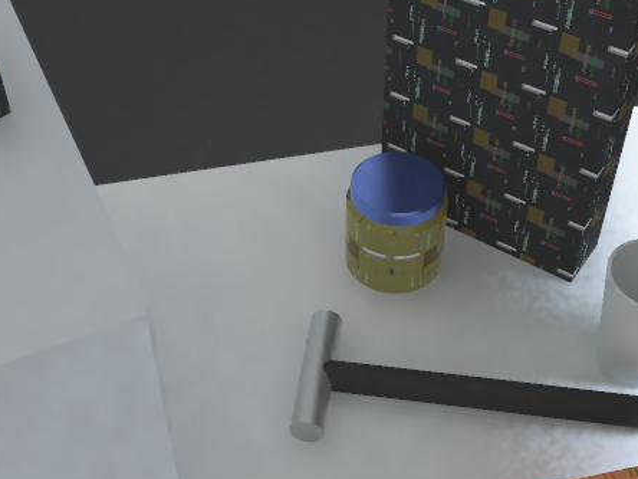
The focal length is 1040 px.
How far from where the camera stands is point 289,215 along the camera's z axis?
0.970 m

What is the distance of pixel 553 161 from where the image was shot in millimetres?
834

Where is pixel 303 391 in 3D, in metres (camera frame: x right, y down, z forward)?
(-0.012, 0.117, 0.801)

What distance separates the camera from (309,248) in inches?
37.03

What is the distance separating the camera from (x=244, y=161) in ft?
6.844

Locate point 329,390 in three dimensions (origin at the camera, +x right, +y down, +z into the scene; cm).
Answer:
(0.8, 11.7, 81.1)

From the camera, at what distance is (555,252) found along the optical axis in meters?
0.897

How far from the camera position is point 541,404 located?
2.616 ft

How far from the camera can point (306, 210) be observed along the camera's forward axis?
97.4 centimetres

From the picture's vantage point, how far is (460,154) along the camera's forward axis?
89.0 cm

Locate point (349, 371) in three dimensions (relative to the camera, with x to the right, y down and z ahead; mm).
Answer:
(24, 103, 814)

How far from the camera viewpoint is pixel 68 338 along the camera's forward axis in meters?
0.448
